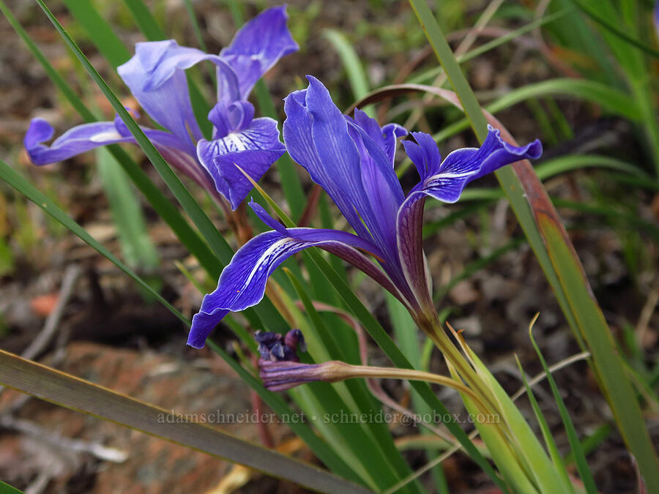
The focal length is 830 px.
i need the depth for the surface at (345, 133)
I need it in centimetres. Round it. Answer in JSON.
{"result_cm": 17}
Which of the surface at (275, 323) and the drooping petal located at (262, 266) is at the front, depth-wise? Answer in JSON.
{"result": "drooping petal located at (262, 266)"}
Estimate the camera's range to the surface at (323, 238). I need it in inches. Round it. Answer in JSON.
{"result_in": 7}
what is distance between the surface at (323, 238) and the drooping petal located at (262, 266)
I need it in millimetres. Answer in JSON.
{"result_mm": 14}
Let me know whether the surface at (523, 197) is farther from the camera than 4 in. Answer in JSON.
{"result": true}
